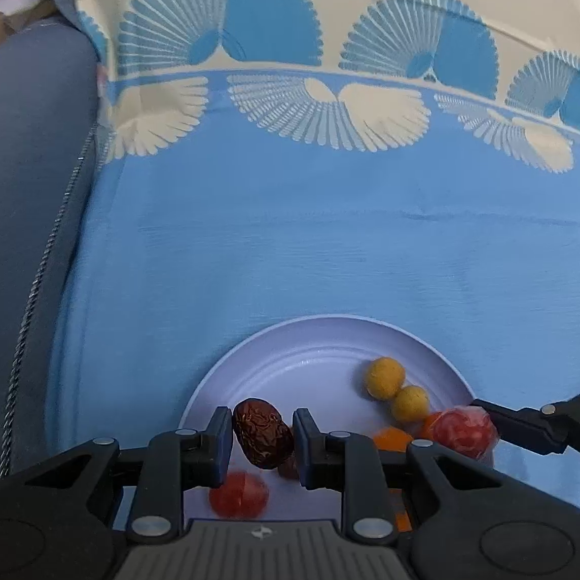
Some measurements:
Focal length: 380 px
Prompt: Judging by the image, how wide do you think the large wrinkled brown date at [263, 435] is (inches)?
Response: For the large wrinkled brown date at [263, 435], the width is 0.7 in.

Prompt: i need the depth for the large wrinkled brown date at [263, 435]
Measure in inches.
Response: Relative to the camera, the large wrinkled brown date at [263, 435] sits at a depth of 5.2 in.

